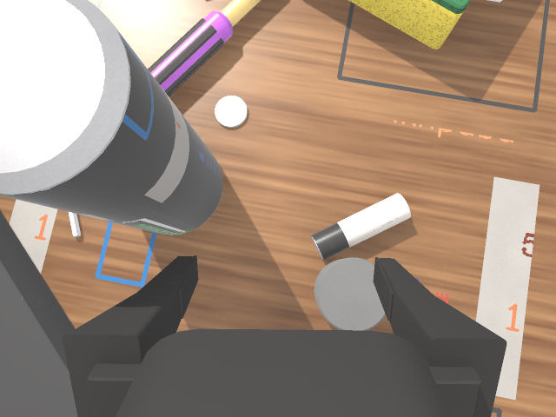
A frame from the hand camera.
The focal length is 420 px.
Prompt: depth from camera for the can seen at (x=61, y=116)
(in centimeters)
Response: 9.7 cm

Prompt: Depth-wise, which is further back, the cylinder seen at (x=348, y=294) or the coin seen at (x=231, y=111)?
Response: the coin

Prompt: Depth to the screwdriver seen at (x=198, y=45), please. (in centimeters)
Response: 22.4 cm

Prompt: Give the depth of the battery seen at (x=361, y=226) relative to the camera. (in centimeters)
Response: 20.9 cm

